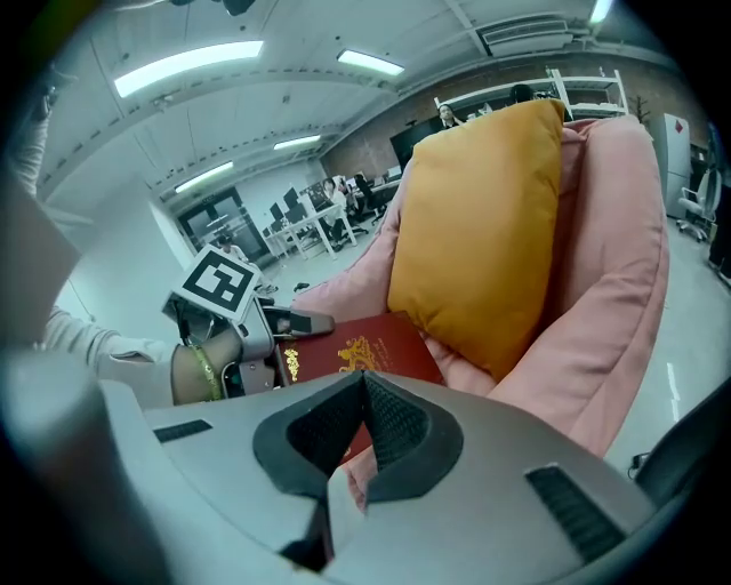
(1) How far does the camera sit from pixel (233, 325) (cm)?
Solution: 12.1 centimetres.
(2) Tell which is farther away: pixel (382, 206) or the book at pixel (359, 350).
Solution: Pixel (382, 206).
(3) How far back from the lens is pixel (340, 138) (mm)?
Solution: 3884 millimetres.
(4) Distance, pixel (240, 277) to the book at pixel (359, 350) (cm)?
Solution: 15.6 centimetres.
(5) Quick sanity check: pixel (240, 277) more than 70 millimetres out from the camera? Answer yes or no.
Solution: Yes.
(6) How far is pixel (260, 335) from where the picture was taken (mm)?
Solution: 137 millimetres.
